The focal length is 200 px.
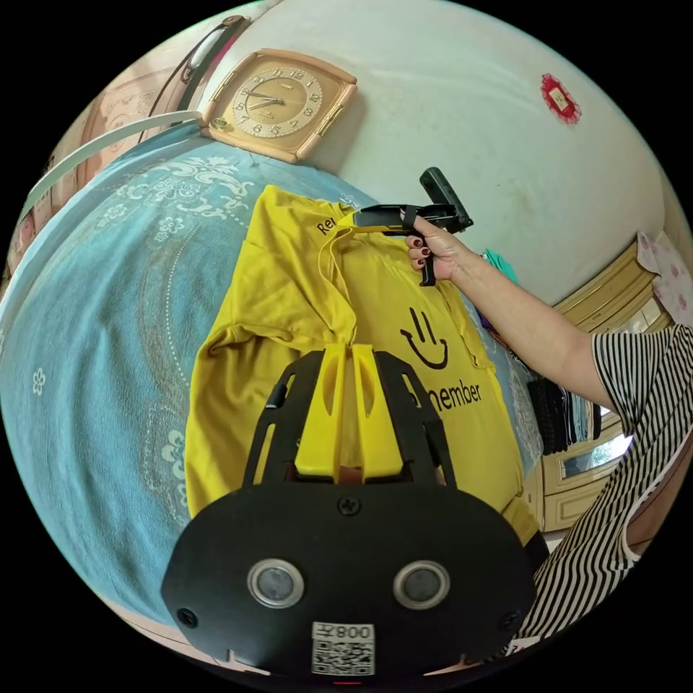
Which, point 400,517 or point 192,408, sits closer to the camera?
point 400,517

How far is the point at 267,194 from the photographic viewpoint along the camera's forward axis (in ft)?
1.17

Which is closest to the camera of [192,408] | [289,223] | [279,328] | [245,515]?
[245,515]

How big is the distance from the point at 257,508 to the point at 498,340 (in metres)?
1.11

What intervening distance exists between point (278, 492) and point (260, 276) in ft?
0.83

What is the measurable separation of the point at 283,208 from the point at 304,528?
46.9cm

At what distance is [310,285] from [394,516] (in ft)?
0.93

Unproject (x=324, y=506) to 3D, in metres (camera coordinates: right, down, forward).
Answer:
(-0.007, 0.043, 0.046)

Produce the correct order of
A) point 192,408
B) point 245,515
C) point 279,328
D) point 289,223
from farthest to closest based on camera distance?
1. point 289,223
2. point 279,328
3. point 192,408
4. point 245,515

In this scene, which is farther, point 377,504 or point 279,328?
point 279,328

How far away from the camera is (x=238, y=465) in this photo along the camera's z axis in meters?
0.14

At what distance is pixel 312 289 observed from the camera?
0.911ft

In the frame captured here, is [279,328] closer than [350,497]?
No

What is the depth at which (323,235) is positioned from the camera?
1.229 feet

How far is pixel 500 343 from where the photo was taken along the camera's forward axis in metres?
0.87

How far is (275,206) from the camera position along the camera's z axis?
0.34 meters

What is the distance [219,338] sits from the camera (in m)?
0.18

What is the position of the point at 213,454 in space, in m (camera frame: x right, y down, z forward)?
(-0.113, 0.084, 0.130)

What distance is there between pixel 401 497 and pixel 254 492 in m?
0.04

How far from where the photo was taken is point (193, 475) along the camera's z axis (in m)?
0.11

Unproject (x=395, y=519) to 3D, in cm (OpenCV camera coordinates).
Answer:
(1.2, 4.6, 4.3)

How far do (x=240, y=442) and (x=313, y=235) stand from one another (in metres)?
0.37

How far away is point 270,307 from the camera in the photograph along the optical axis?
224mm
